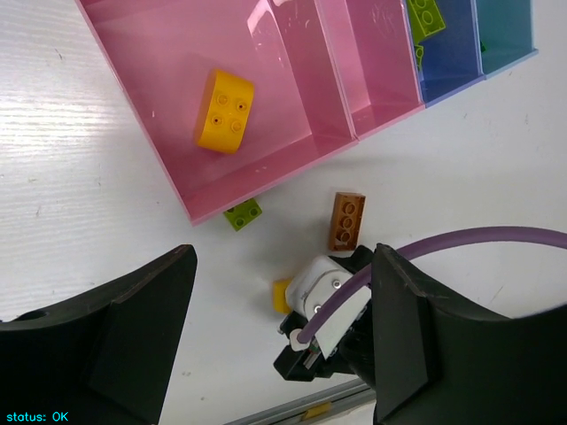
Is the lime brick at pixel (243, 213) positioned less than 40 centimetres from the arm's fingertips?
Yes.
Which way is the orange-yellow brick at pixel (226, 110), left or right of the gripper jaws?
Left.
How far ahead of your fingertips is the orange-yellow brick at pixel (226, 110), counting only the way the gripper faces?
15.1 centimetres.
